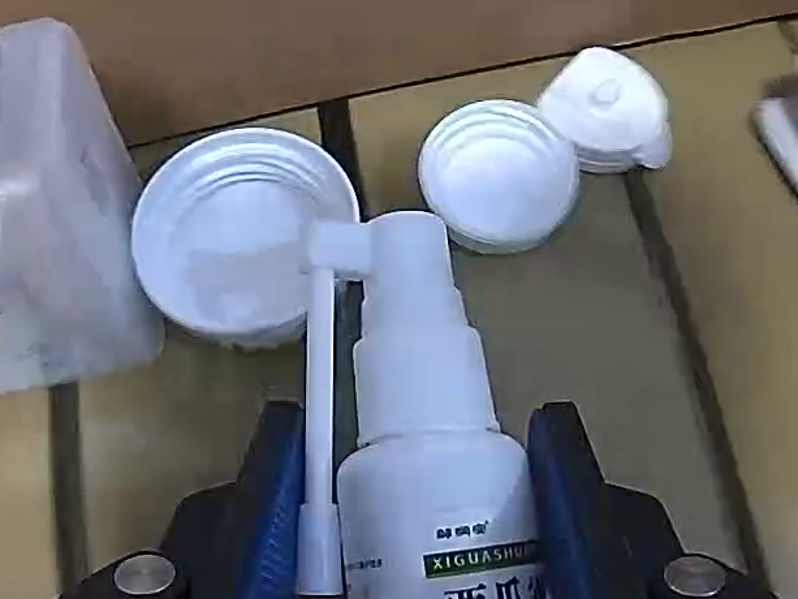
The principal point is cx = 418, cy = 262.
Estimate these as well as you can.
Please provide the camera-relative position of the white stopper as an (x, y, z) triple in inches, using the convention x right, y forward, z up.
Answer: [1.5, 6.2, 0.9]
